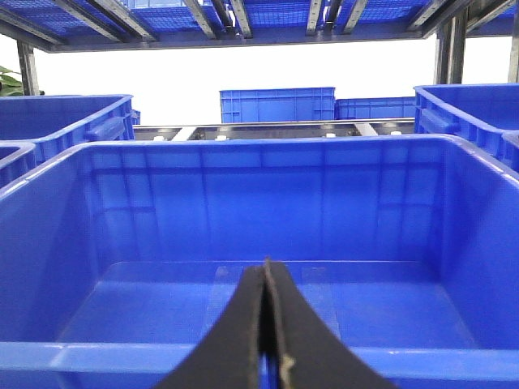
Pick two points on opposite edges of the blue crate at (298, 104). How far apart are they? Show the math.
Physical size: about 42.8 cm
Edge pixels: (221, 106), (334, 103)
Size in the image = sqrt((334 - 221)^2 + (106 - 103)^2) = 113 px
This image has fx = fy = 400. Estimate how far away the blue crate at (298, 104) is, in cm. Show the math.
Distance = focal length * physical size / size in the image = 400 * 42.8 / 113 = 151.5 cm
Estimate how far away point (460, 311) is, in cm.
40.6
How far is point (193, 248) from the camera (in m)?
0.505
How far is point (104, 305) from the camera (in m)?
0.443
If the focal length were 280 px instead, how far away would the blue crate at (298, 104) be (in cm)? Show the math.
Distance = focal length * physical size / size in the image = 280 * 42.8 / 113 = 106.1 cm
